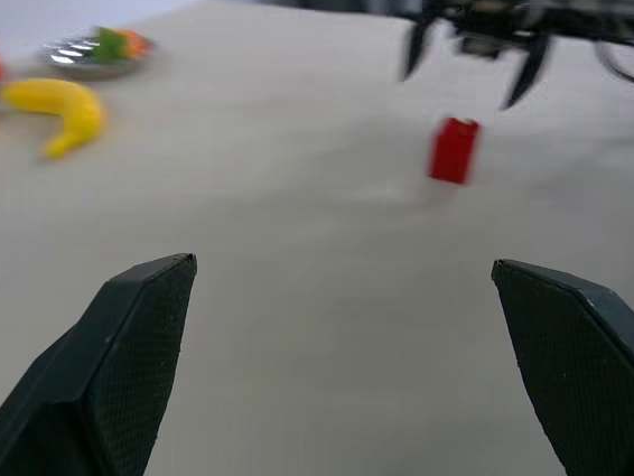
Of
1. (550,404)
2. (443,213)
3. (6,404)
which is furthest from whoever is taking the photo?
(443,213)

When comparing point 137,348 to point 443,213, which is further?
point 443,213

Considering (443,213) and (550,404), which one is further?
(443,213)

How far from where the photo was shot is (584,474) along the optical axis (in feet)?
0.222

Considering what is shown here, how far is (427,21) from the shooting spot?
37.3 centimetres

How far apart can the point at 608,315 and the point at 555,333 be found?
1.0 centimetres

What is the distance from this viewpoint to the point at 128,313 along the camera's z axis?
67 millimetres

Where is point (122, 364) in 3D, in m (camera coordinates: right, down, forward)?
(-0.028, 0.019, 0.064)

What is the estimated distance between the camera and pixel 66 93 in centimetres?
43.1

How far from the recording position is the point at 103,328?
0.211ft

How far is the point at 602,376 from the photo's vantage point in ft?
0.214

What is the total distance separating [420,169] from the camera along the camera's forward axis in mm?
361

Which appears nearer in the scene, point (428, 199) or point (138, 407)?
point (138, 407)

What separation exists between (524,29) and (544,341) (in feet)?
1.090

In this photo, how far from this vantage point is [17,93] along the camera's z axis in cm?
44.9

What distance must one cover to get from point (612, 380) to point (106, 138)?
45.8 cm

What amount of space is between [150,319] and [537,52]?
0.372 m

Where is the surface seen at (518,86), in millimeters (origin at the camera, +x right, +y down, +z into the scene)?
(168, -127, 369)

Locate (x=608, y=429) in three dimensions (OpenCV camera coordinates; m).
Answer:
(0.042, 0.028, 0.063)

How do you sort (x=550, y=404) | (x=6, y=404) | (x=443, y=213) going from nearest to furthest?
(x=6, y=404), (x=550, y=404), (x=443, y=213)

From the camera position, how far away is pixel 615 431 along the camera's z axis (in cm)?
6.2

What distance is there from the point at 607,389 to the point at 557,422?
0.045 ft

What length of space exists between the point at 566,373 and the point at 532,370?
0.011m
